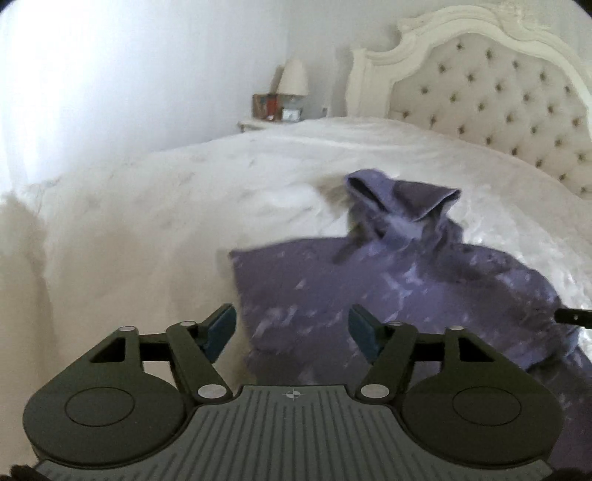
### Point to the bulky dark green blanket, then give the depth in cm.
I can't tell, because I don't see any bulky dark green blanket.

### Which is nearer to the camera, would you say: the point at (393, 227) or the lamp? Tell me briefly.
The point at (393, 227) is the nearer one.

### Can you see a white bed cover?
Yes

